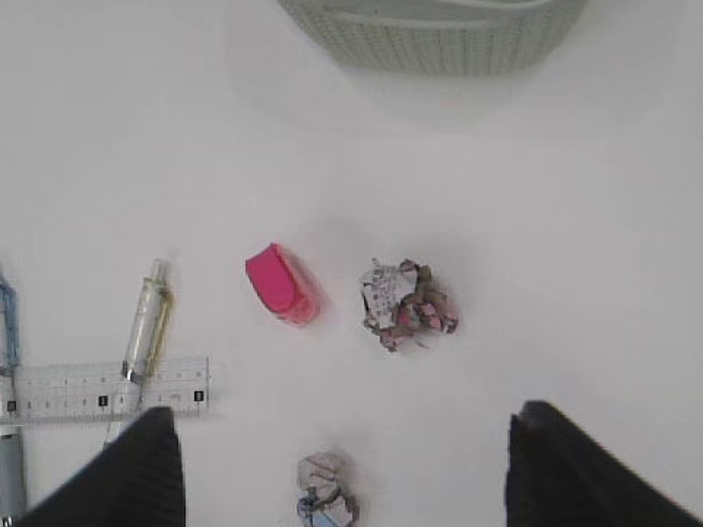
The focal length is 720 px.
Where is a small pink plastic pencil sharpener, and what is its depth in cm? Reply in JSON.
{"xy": [284, 291], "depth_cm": 32.3}
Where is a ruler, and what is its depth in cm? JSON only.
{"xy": [54, 393], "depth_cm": 36.3}
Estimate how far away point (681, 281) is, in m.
0.326
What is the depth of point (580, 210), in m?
0.339
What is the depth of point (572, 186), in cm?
34.2
